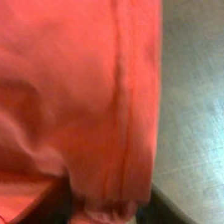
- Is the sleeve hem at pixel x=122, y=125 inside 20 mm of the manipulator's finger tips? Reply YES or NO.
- NO.
